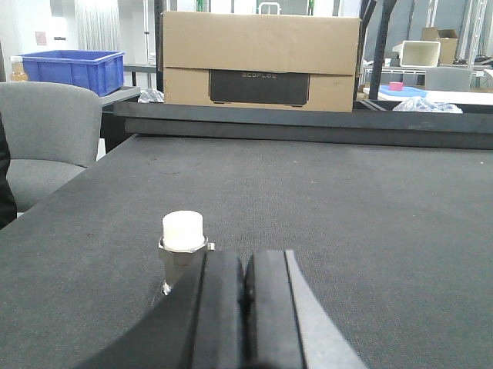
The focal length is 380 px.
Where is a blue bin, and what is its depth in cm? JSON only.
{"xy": [96, 71], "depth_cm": 145.0}
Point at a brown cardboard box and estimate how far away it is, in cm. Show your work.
Position in the image: (256, 61)
Endpoints: (164, 56), (354, 65)
Size in the image = sqrt((354 - 164)^2 + (65 - 56)^2) = 190 px
Real size: about 44.5 cm
Distance from the camera = focal length * real size / size in the image = 380 * 44.5 / 190 = 89.0 cm
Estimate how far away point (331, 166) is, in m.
0.749
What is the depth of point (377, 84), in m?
1.774
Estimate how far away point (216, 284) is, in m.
0.086
